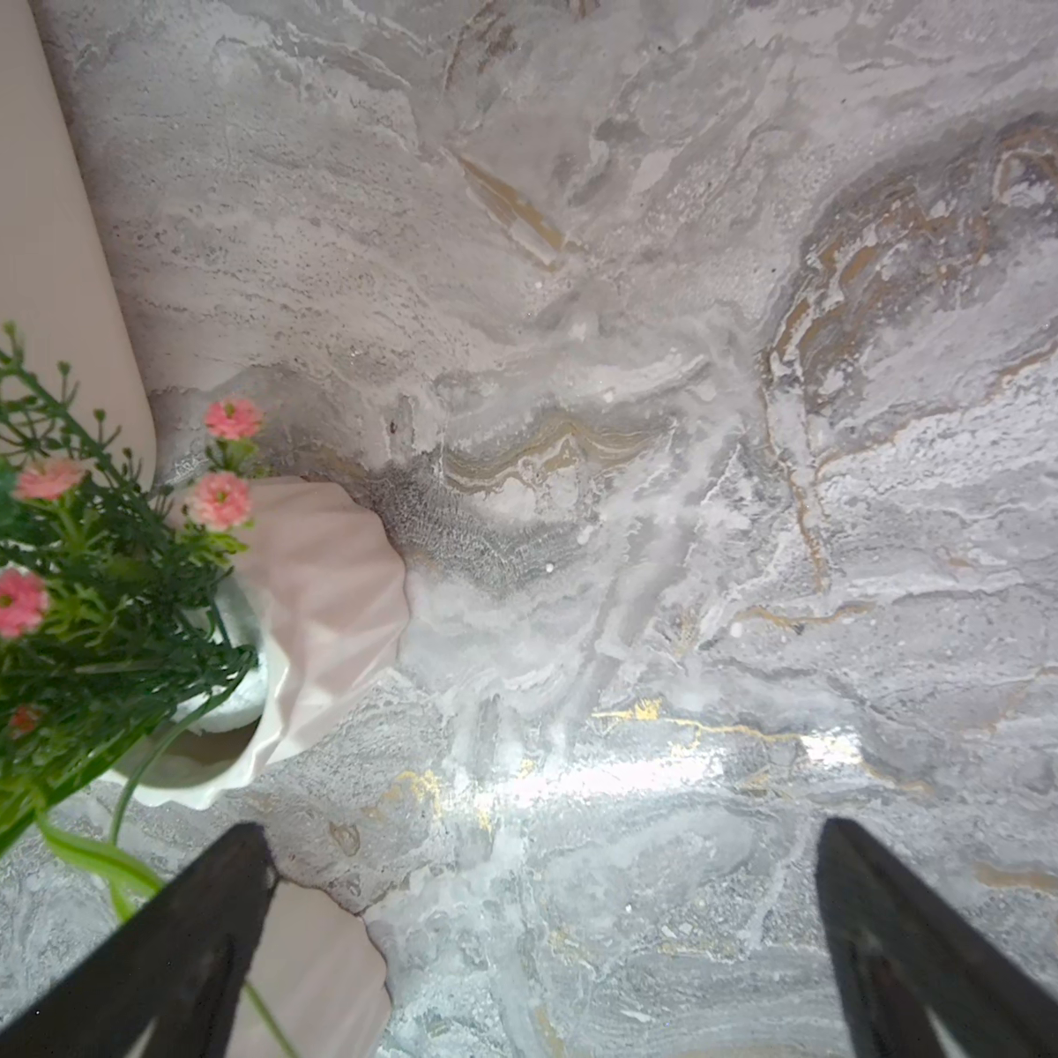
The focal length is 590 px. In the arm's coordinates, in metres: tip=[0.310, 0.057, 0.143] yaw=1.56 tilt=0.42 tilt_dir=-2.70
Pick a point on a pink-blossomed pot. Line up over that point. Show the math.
Pink-blossomed pot: pixel (313, 592)
Where the gripper would land: (605, 631)
Error right in the picture ≈ -0.082 m
Error up in the picture ≈ 0.022 m
Picture right, in the arm's axes = (cos(yaw), sin(yaw)) = (cos(1.56), sin(1.56)) = (0.011, 1.000)
Picture up, in the arm's axes = (-sin(yaw), cos(yaw)) = (-1.000, 0.011)
Move = error right · picture right + error up · picture up = -0.082 · (0.011, 1.000) + 0.022 · (-1.000, 0.011) = (-0.023, -0.082) m
Target = tip + move = (0.310, 0.057) + (-0.023, -0.082) = (0.287, -0.025) m
Distance to move = √((-0.023)² + (-0.082)²) = 0.085 m
Lined up before the move (within 0.02 m)? 0.085 ≥ 0.02, so no
